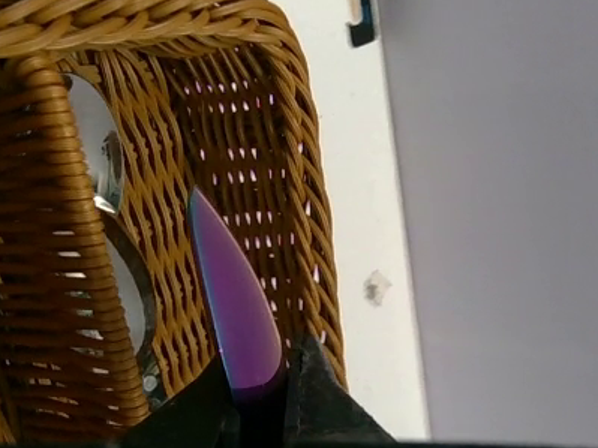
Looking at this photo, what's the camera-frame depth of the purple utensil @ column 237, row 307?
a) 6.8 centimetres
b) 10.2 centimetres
b)
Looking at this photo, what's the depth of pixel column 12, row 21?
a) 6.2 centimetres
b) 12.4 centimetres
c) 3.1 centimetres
b)
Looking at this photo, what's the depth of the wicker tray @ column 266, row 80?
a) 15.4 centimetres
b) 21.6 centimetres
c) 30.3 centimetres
b)
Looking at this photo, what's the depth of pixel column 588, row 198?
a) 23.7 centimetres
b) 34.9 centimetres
b)
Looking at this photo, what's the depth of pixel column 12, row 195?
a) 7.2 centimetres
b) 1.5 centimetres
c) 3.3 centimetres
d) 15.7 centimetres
d)
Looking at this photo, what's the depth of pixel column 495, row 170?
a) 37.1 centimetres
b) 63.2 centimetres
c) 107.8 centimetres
a)
